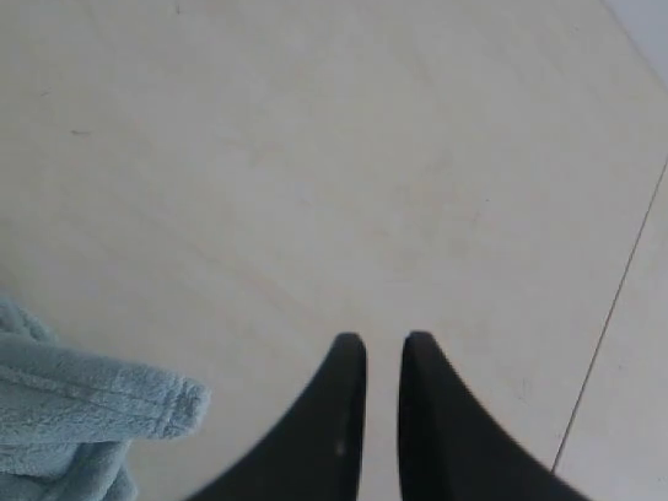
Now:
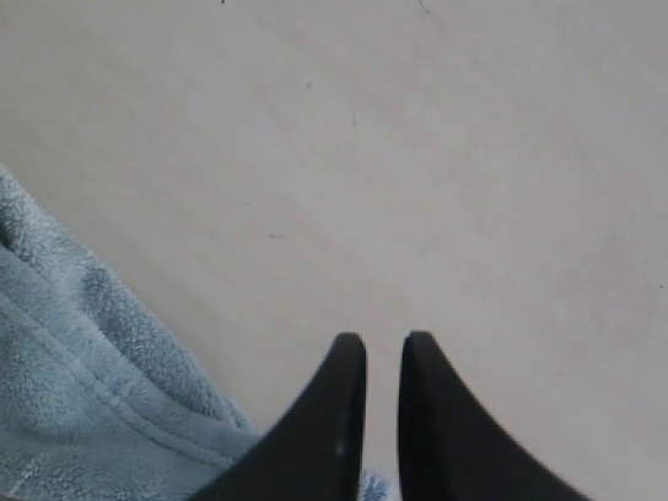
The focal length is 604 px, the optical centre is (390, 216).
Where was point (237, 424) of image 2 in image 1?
[33, 335]
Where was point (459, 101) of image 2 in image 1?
[299, 3]
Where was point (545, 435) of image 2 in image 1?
[371, 340]
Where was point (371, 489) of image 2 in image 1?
[184, 394]
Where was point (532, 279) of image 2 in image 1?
[366, 192]
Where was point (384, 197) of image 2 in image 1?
[212, 99]
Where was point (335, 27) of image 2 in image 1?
out of view
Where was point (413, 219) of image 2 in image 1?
[244, 125]
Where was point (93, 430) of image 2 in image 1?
out of view
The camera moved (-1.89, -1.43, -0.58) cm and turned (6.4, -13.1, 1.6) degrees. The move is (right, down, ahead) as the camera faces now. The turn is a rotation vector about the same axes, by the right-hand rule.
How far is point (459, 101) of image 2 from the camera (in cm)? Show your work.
Match in image 1: (299, 3)
Lens distortion: small
With the camera's turn undone = (299, 3) rotated by (-6.4, 13.1, -1.6) degrees = (434, 79)
Parallax in x = 434 - 459 = -25 px
Pixels from centre = 434 - 390 = 44 px
Depth = (focal length * move right - pixels from centre * move ahead) / parallax = (604 * (-1.89) - 44 * (-0.58)) / (-25) = (-1141.56 - (-25.52)) / (-25) = -1116.04 / (-25) = 44.6 cm
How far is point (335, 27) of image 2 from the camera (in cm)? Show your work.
Match in image 1: out of view, so can't triangulate
Depth by eye ≈ 42.6 cm
